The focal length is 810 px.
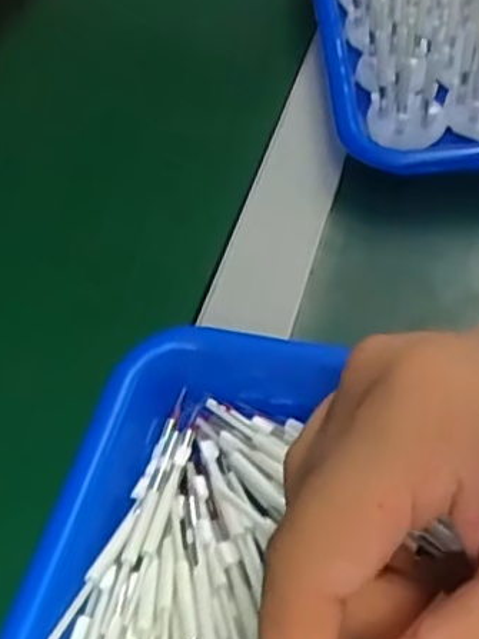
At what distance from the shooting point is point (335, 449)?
0.188 metres

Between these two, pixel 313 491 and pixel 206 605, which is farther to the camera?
pixel 206 605

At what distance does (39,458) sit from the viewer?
2.695 ft

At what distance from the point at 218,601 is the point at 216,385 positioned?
7.7 centimetres

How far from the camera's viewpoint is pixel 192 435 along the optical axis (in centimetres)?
29.9

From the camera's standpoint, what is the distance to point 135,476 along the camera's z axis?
296 millimetres

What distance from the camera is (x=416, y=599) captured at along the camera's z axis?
20.3cm

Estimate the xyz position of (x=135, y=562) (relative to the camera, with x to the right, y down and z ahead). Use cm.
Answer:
(-3.2, 7.5, 26.9)

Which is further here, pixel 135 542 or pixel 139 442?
pixel 139 442

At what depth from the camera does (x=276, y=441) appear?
29.0 centimetres

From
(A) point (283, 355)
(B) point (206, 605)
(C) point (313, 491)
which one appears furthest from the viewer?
(A) point (283, 355)

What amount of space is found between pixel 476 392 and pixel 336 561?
47 mm

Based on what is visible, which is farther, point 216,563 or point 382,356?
point 216,563

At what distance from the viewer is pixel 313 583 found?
179 millimetres

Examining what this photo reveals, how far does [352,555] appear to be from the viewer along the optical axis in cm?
17.7

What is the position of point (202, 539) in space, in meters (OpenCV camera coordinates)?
(-0.011, 0.069, 0.272)

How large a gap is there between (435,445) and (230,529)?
11.3 cm

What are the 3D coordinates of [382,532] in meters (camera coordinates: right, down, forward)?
(0.031, 0.045, 0.176)

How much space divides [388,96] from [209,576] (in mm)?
237

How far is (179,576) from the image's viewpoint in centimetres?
26.7

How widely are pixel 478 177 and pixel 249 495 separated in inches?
7.51

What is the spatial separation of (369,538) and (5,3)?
0.639m

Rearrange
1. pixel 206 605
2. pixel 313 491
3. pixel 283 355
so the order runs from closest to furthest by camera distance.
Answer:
pixel 313 491 → pixel 206 605 → pixel 283 355
